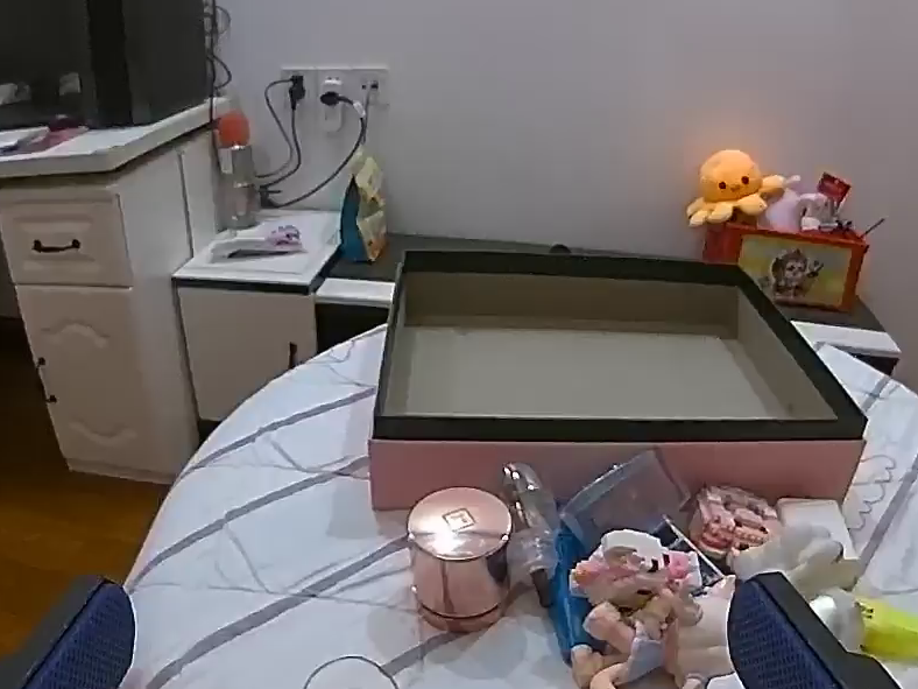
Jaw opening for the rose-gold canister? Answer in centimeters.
4.0 centimetres
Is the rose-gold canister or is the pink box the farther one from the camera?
the pink box
